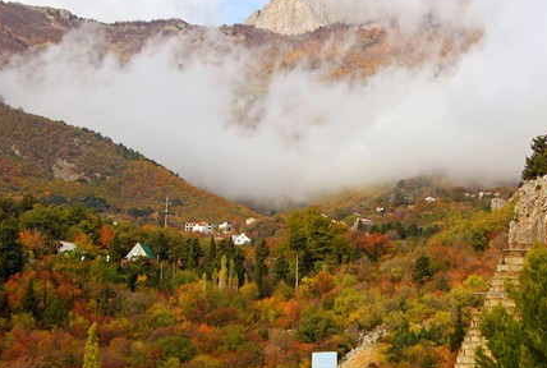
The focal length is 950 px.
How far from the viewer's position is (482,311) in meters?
44.4

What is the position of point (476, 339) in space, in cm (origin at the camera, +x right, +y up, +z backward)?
(1225, -941, -5676)

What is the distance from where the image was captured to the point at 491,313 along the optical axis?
1561 inches

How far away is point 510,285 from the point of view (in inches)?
1430

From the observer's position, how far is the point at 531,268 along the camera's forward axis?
3280 centimetres

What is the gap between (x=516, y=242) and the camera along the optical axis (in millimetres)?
59045

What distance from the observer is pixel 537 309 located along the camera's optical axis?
28651mm

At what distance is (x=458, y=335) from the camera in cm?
7611

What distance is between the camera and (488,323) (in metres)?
37.9

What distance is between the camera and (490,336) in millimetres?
38212
